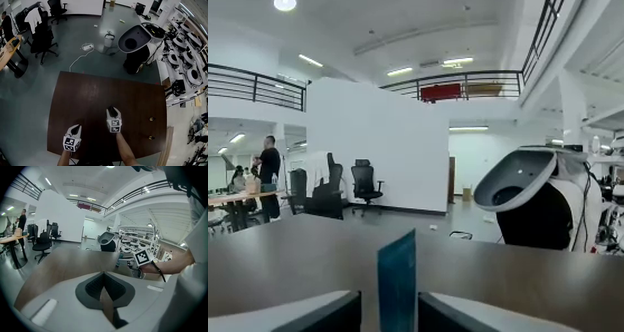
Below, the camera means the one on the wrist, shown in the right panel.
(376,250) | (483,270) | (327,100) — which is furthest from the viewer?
(327,100)

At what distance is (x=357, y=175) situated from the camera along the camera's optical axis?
3403 millimetres

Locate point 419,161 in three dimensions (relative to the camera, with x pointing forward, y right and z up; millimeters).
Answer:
(3440, 57, 102)

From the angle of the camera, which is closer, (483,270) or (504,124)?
(483,270)

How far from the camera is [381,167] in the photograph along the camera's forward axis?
360.4 cm

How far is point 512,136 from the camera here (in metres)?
5.08

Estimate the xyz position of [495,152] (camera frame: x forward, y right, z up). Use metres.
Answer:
(5.193, 2.440, 0.494)

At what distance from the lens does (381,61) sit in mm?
7167

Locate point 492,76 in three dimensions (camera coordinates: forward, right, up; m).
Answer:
(4.760, 2.199, 2.639)

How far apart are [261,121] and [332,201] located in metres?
3.44

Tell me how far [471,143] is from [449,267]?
552.5cm

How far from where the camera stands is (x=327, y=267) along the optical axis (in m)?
0.20

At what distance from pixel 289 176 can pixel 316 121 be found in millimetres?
1639

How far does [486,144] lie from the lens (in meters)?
5.29

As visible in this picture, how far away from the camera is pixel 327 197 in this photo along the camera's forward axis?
1742 mm

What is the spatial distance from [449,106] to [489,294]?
499.0cm

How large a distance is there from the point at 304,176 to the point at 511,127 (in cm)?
552.9

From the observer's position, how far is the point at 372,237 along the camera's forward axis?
1.078ft

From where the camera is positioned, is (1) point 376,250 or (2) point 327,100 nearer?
(1) point 376,250

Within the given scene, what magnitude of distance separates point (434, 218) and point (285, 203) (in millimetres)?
3644

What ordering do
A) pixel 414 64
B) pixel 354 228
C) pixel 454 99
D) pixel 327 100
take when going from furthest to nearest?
pixel 414 64
pixel 454 99
pixel 327 100
pixel 354 228

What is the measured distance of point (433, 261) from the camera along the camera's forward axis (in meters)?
0.24
